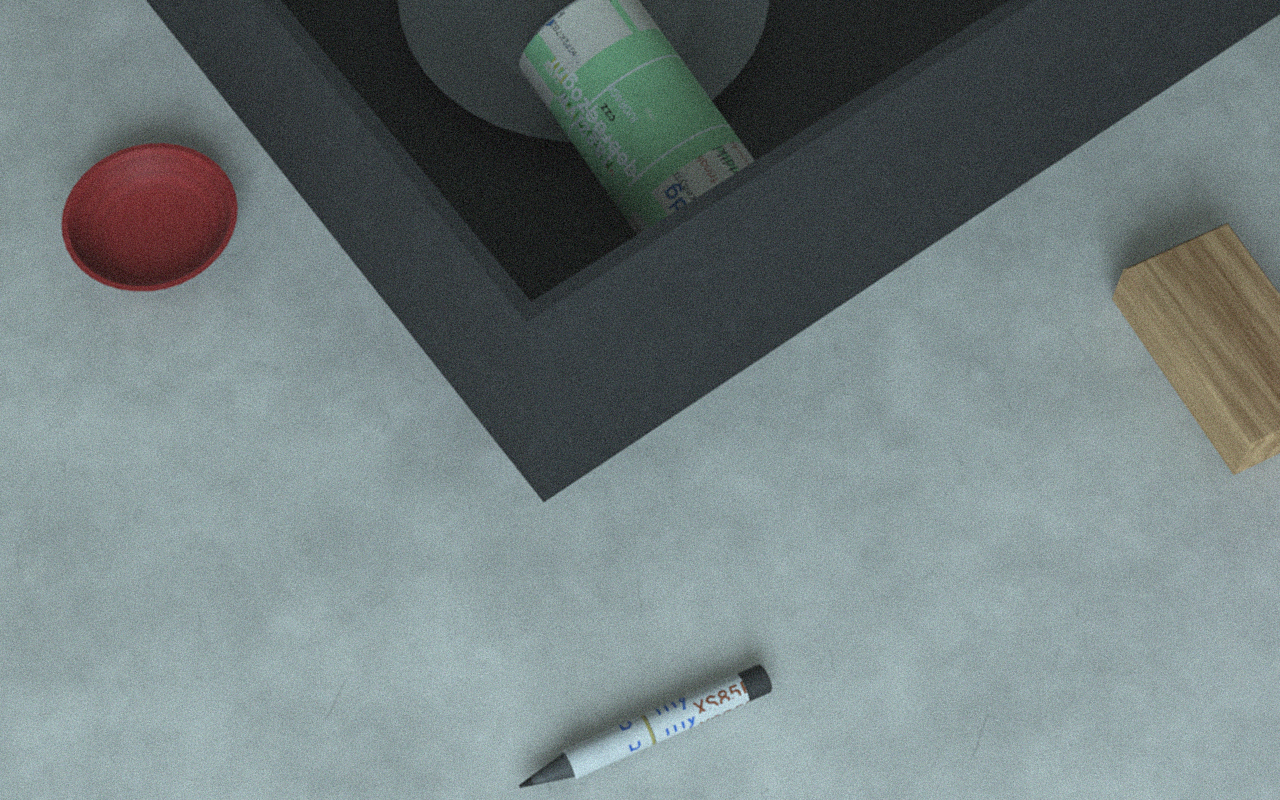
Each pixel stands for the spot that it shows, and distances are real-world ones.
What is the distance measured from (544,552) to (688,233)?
0.187 m

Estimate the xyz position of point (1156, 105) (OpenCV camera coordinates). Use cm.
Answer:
(26.6, -15.2, 109.3)

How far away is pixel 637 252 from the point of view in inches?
33.60

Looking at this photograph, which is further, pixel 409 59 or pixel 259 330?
pixel 409 59

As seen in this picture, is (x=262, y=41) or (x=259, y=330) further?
(x=259, y=330)

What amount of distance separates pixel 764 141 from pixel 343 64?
8.75 inches

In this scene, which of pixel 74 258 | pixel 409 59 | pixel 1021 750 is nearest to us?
pixel 1021 750

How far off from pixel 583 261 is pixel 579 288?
0.663 ft

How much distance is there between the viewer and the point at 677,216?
0.861 m

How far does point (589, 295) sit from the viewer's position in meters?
0.855

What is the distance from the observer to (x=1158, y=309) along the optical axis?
1.001 meters

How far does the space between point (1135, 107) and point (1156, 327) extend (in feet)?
0.468

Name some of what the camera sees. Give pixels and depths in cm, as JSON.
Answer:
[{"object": "marker", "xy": [655, 726], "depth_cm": 92.5}, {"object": "bowl", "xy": [149, 217], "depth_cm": 105.6}]

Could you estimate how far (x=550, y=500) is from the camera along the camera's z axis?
3.247ft

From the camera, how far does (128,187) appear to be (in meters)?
1.061

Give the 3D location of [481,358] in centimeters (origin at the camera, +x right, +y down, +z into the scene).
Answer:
(-7.0, -1.8, 93.5)

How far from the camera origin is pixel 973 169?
3.325 ft

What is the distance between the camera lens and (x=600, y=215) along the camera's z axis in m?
1.059
